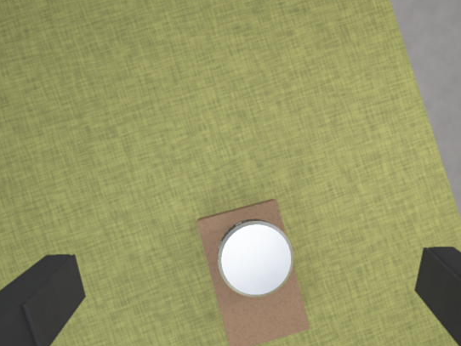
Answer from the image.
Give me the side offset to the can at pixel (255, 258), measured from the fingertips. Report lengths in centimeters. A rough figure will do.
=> Right by 1 centimeter.
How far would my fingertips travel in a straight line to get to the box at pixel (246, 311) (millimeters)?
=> 308 millimeters.
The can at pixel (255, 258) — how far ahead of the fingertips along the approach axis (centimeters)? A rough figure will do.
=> 21 centimeters.
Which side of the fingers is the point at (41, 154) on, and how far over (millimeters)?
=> Left by 263 millimeters.
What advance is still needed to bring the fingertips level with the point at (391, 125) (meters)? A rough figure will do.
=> 0.36 meters.
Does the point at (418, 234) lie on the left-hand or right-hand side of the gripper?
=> Right.
